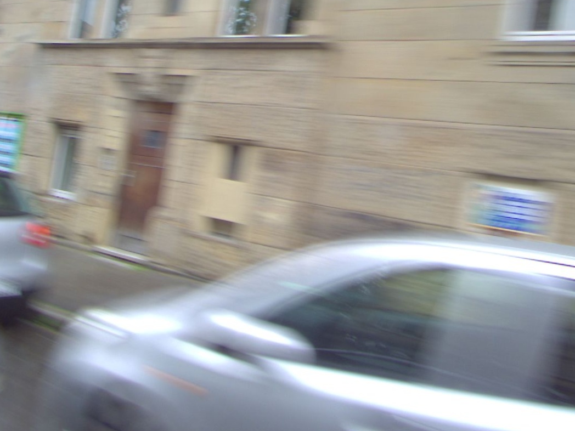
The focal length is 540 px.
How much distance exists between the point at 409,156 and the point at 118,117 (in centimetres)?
502

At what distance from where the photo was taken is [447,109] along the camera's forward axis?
621cm

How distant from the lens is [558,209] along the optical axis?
550 cm

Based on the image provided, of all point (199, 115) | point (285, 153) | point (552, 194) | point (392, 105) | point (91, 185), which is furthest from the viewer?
point (91, 185)

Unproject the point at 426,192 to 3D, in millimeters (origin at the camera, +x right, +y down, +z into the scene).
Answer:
(1584, -256, 6193)

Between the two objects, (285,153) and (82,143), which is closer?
(285,153)

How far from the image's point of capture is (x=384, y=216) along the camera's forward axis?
6.43m

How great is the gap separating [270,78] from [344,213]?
206cm

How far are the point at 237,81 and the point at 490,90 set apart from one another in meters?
3.37

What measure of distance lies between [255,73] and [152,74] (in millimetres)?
1962

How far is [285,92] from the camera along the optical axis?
7.12 meters

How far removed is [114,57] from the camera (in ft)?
29.0

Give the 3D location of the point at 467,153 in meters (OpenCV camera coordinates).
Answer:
(2.00, -0.67, 6.01)

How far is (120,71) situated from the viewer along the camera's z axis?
28.6 ft

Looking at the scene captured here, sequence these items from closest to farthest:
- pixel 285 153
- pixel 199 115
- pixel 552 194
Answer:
pixel 552 194 < pixel 285 153 < pixel 199 115

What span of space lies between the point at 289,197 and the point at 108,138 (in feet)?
12.0

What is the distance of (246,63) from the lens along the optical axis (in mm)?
7474

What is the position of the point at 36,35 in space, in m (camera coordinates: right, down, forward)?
(-4.80, -3.32, 10.25)

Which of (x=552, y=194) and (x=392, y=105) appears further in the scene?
(x=392, y=105)

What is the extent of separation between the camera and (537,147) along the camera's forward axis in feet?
18.4

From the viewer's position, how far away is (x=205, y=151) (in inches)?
305

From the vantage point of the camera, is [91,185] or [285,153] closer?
[285,153]

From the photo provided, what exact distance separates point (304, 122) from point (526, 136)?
2.63 metres
